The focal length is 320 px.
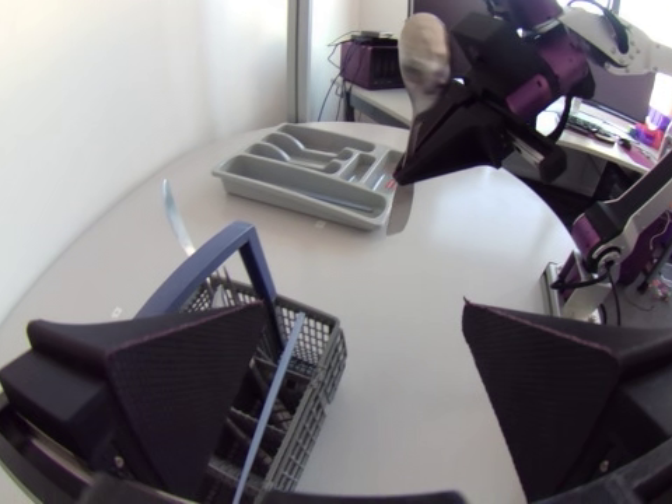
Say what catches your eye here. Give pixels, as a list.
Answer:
- basket (300,356)

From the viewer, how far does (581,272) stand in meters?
0.331

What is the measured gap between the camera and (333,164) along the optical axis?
63.9 centimetres

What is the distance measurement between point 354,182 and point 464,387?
39.7cm

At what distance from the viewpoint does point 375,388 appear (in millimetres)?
338

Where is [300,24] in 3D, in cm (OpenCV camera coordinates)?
(-11.6, -64.1, 73.1)

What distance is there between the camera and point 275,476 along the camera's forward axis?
17.5 cm

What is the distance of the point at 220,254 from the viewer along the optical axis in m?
0.194

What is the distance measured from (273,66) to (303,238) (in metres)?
0.908

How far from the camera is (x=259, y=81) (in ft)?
3.384

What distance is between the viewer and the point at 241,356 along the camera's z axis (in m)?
0.091

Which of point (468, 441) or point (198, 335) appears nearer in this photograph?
point (198, 335)

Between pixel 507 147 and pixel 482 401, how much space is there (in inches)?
11.17

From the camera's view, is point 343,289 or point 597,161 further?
point 597,161

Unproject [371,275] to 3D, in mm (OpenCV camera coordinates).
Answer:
(53, 35, 469)

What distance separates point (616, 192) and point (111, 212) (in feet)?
7.504

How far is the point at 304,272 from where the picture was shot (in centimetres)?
47.2

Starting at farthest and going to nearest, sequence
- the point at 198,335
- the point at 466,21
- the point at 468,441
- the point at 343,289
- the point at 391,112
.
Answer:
1. the point at 391,112
2. the point at 343,289
3. the point at 468,441
4. the point at 466,21
5. the point at 198,335
